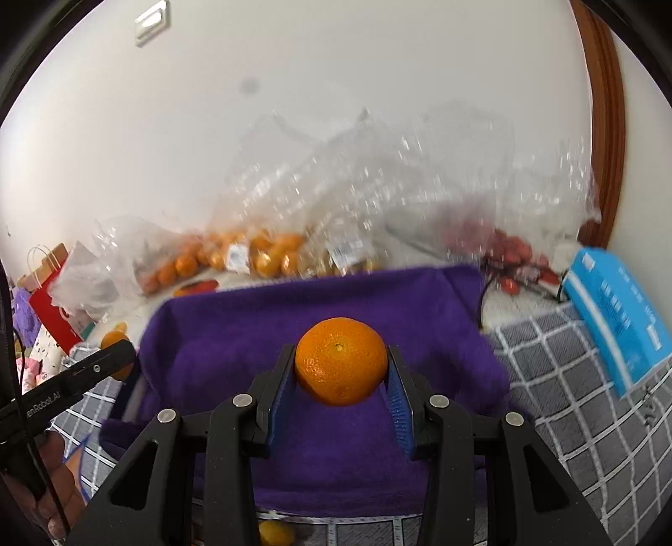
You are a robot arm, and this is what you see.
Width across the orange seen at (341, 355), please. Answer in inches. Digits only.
1.5
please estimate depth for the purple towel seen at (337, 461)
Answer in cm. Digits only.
14.9
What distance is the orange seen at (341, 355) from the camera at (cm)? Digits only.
10.2
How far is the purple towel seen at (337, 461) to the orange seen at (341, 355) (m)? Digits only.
0.104
